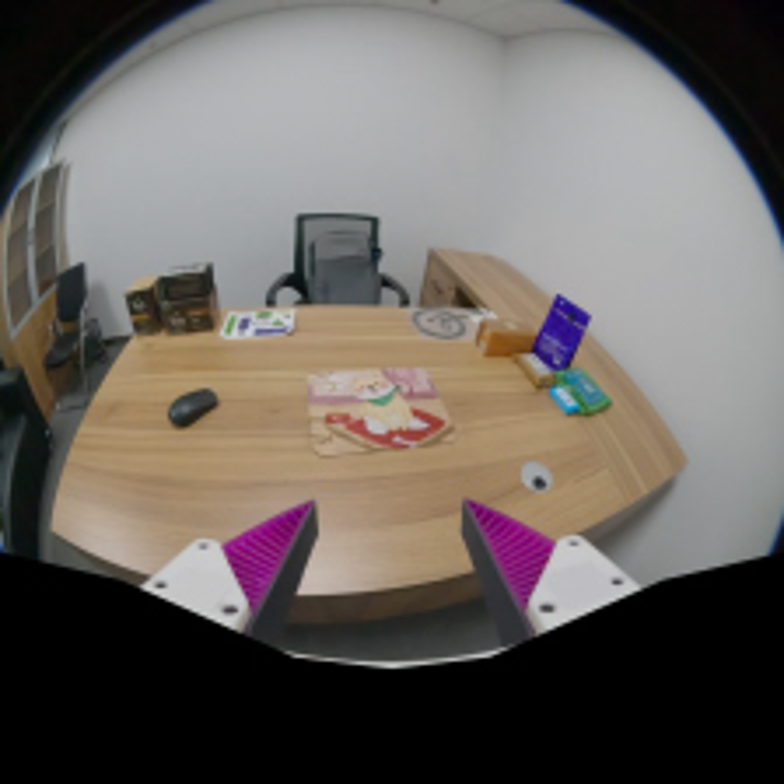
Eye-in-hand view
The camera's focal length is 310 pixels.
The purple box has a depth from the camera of 72.9 cm.
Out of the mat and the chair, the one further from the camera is the chair.
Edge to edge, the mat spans 25.5 cm.
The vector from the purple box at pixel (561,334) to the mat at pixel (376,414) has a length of 55.2 cm.
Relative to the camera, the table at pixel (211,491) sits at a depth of 38.5 cm.
